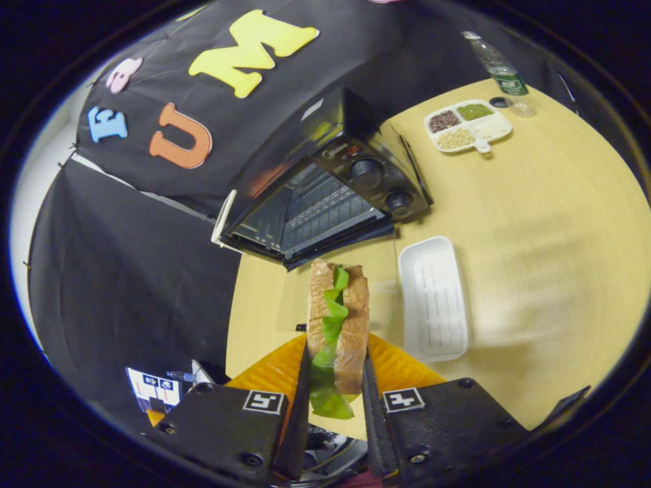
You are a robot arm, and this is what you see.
The z-distance from the camera to pixel 460,204 is 27.5 cm.
Looking through the camera, pixel 496,181 is about 23.7 cm away.
The depth gap between pixel 317,301 and the farther pixel 249,331 is 49.8 cm.
Along the camera's viewing axis, pixel 501,216 is 21.9 cm out.
The camera's distance to pixel 359,320 comes out to 11.0 cm.
Measured from the camera, pixel 411,202 is 26.9 cm away.
